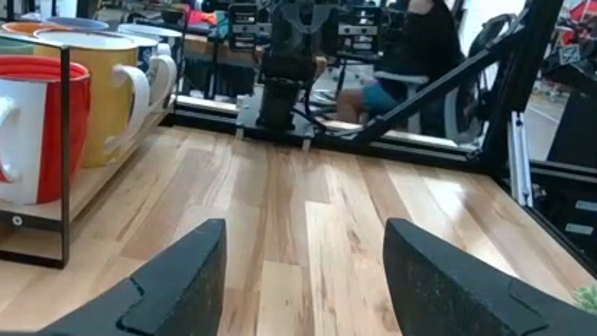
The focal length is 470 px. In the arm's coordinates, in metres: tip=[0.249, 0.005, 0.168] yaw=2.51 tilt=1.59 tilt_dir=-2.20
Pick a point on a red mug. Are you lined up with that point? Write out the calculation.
Red mug: at (13, 81)
Spot straight below the gripper: below the picture
Error right in the picture ≈ -0.186 m
Error up in the picture ≈ 0.223 m
Picture right, in the arm's axes = (cos(yaw), sin(yaw)) = (cos(2.51), sin(2.51)) = (-0.807, 0.590)
Picture up, in the arm's axes = (-sin(yaw), cos(yaw)) = (-0.590, -0.807)
Move = error right × picture right + error up × picture up = -0.186 × (-0.807, 0.590) + 0.223 × (-0.590, -0.807) = (0.019, -0.290) m
Target = tip + move = (0.249, 0.005) + (0.019, -0.290) = (0.268, -0.285) m
Length of the move = √(0.019² + (-0.290)²) = 0.291 m
Lined up (within 0.02 m)? 0.291 ≥ 0.02, so no
